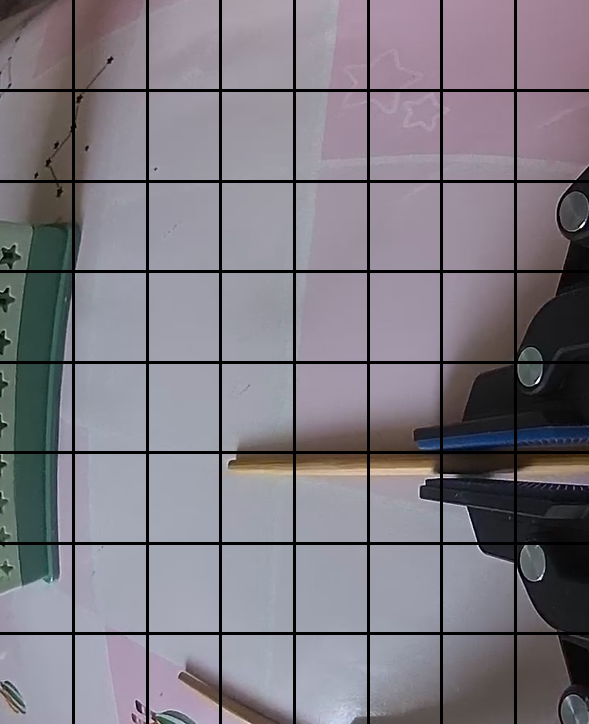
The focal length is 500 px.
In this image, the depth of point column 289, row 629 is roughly 6 inches.
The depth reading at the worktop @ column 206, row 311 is 7 inches.
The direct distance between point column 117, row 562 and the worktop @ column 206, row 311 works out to 5 inches.
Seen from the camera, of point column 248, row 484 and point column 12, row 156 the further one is point column 12, row 156.
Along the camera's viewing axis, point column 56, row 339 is 8 inches out.
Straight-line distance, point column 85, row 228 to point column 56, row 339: 2 inches.
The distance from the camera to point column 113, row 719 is 8 inches.
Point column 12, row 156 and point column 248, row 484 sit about 10 inches from each other.
